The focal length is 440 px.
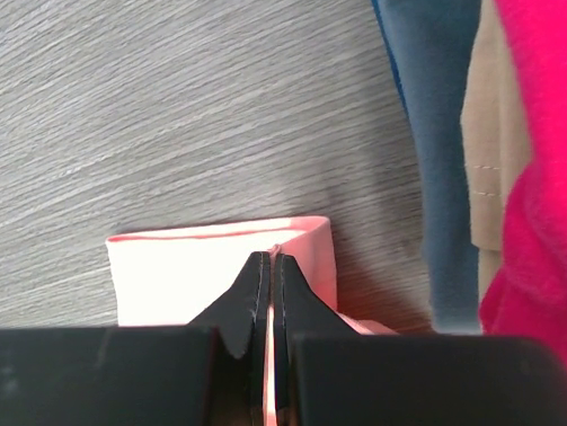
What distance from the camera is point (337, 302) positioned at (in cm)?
20.7

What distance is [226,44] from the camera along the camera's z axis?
19.3cm

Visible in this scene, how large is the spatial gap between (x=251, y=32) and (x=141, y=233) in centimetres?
11.4

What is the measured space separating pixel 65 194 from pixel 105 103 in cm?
5.7

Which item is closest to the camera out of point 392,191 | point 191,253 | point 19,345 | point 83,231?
point 19,345

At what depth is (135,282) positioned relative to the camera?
0.229m

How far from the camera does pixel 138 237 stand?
0.227 m

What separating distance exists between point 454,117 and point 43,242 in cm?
22.6

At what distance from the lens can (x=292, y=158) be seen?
0.197m

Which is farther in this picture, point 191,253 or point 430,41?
point 191,253

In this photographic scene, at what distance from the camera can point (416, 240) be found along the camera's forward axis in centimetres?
19.0

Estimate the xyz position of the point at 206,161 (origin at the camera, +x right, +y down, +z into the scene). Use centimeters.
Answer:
(-3.6, -2.4, 20.9)

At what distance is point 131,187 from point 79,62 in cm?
6.7

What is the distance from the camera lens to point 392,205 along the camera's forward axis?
0.189 meters

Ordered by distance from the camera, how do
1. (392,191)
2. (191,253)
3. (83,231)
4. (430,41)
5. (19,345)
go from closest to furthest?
(19,345), (430,41), (392,191), (191,253), (83,231)

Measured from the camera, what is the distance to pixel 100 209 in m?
0.232

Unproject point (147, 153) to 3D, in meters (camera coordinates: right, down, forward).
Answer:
(-0.067, -0.029, 0.217)

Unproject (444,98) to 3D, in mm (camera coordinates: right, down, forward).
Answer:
(49, -35, 133)

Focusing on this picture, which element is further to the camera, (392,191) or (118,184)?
(118,184)

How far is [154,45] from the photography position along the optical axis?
0.666ft

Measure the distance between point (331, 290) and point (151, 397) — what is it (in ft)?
0.573

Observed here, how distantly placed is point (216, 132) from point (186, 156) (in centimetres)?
2.0

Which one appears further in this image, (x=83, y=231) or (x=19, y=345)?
(x=83, y=231)
